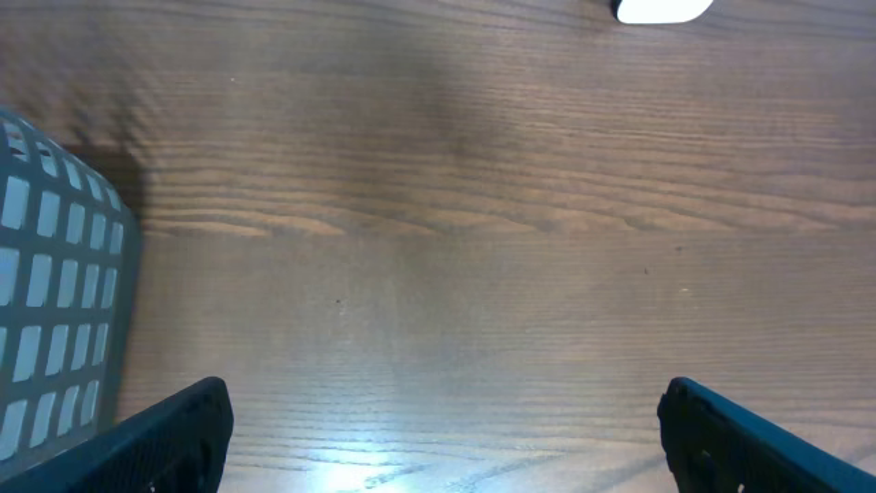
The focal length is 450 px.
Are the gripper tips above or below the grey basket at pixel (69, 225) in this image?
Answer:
below
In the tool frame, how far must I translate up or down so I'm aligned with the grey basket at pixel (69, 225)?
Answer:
0.025 m down
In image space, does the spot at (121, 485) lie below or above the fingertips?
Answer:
below
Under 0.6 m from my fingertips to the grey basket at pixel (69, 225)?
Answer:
yes
